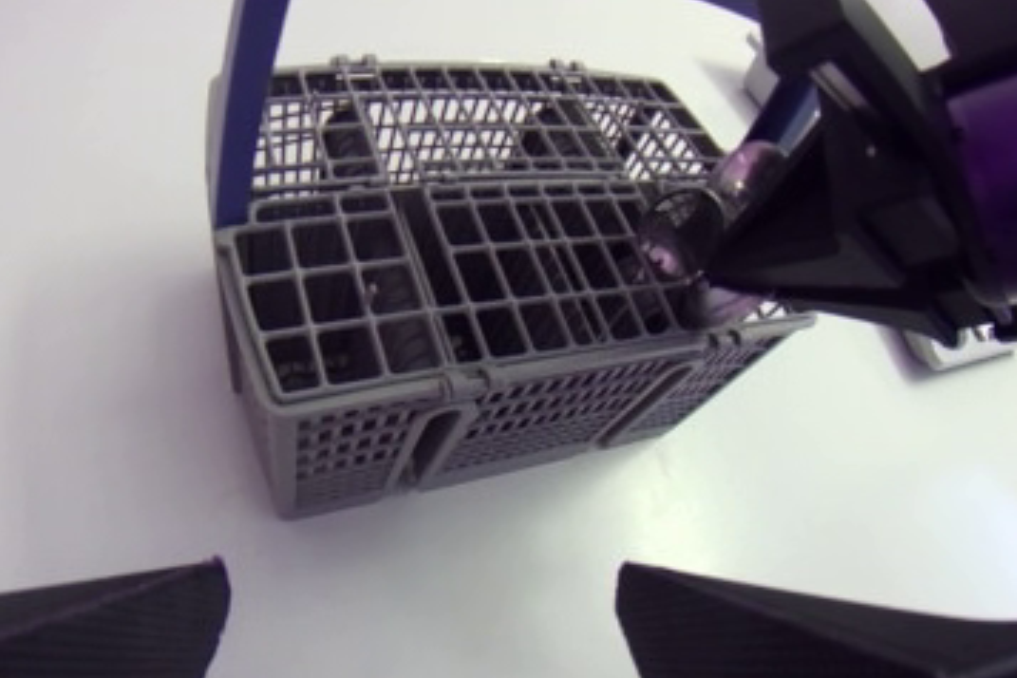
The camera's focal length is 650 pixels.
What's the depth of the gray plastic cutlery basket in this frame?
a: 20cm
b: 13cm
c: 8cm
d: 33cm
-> a
